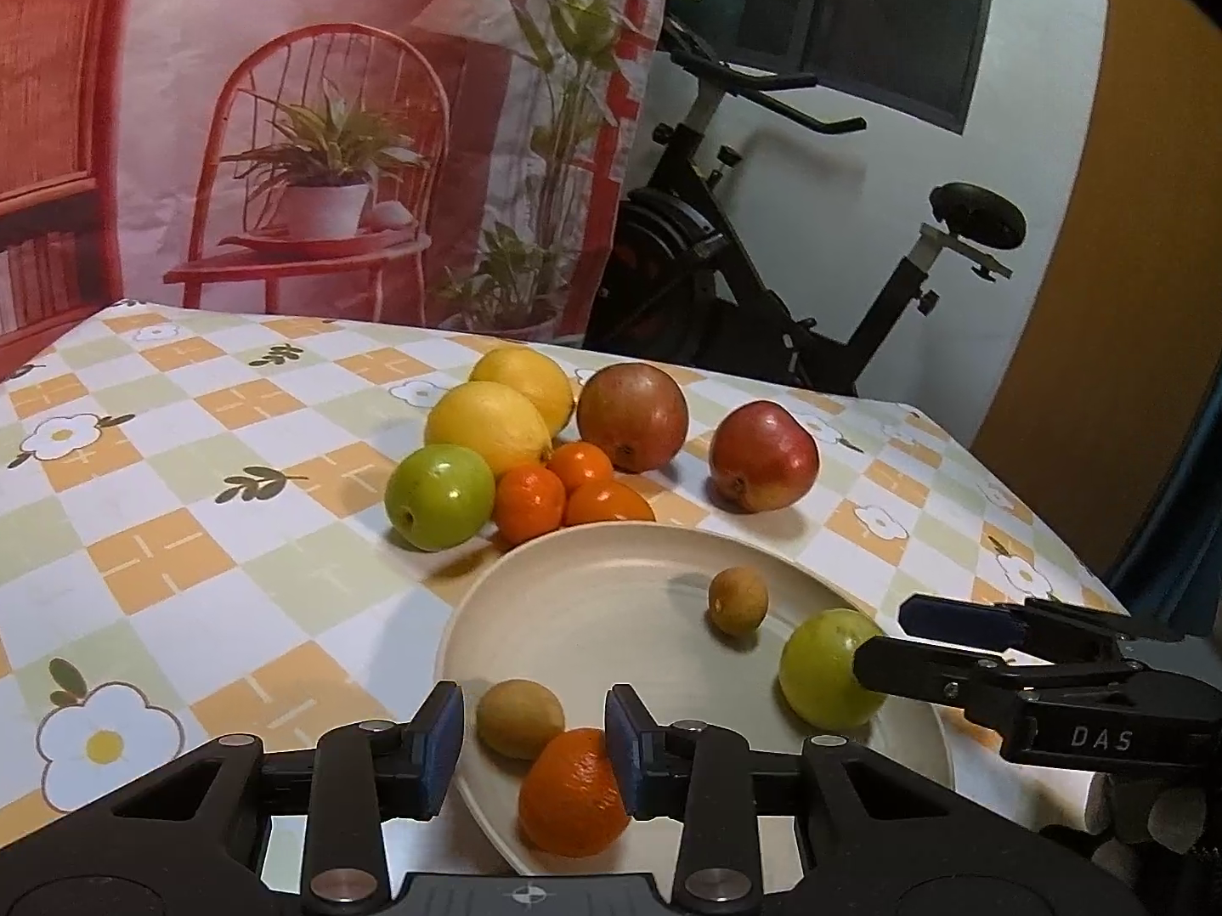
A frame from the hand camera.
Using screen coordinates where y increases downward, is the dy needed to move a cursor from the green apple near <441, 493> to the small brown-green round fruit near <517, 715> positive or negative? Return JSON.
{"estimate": "positive"}
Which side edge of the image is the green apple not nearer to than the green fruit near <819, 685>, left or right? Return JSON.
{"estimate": "right"}
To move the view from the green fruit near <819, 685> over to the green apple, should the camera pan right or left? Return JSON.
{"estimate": "left"}
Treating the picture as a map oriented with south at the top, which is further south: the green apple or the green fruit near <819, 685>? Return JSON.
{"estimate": "the green apple"}
